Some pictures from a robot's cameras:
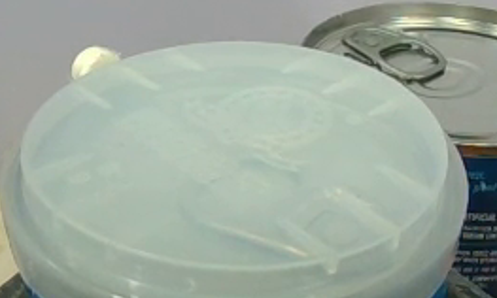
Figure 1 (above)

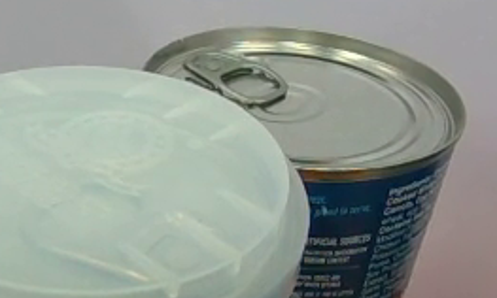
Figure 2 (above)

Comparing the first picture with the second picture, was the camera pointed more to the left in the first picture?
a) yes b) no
a
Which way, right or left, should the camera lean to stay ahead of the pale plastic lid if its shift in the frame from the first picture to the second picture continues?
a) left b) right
a
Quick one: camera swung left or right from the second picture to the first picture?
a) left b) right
a
